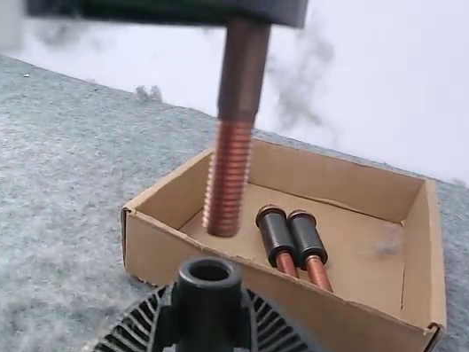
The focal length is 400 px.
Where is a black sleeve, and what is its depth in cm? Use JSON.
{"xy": [206, 317], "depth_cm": 11.3}
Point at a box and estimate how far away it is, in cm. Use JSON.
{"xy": [422, 232], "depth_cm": 23.9}
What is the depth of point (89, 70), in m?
0.559
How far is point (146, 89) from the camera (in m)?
0.525
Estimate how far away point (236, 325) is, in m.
0.119
